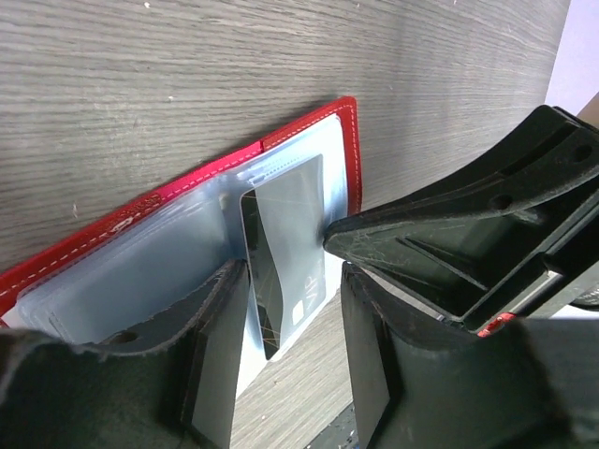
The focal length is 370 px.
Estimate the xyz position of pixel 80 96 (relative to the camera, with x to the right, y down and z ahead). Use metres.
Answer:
(-0.060, -0.035, 0.098)

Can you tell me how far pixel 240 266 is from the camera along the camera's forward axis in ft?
0.46

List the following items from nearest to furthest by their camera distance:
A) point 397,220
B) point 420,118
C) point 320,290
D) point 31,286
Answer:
point 31,286 → point 397,220 → point 320,290 → point 420,118

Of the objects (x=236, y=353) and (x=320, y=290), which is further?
(x=320, y=290)

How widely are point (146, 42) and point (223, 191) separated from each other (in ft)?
0.18

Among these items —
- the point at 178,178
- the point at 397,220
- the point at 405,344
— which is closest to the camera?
the point at 405,344

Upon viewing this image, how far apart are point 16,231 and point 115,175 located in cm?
2.9

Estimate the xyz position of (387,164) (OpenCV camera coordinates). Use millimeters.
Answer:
(54, -39, 231)

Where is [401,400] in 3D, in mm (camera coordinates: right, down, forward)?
(19, 32, 67)

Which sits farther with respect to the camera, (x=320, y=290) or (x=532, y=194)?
(x=320, y=290)

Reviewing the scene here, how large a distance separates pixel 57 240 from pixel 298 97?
0.11 meters

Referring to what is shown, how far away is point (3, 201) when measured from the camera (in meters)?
0.09

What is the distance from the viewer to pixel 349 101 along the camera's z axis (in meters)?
0.18

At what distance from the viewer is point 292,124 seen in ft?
0.51

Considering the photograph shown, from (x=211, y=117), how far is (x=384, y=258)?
10.6 cm

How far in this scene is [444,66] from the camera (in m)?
0.26

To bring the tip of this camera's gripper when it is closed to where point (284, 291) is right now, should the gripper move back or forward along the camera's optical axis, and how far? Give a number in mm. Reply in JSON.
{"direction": "forward", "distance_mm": 21}

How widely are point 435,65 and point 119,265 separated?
0.758ft

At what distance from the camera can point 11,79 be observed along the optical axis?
0.09 metres

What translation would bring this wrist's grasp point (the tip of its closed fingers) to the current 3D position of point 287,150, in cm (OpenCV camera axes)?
(-0.2, -5.0, 0.5)

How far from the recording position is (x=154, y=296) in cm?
12.7

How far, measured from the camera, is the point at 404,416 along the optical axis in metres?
0.07

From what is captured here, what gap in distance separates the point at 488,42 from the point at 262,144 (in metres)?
0.26

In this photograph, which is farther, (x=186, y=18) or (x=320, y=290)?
(x=320, y=290)

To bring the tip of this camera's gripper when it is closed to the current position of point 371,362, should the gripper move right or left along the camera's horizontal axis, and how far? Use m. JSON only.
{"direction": "right", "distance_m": 0.021}

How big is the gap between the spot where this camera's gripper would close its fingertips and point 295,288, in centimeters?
3.1

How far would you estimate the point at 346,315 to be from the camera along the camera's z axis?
0.460 ft
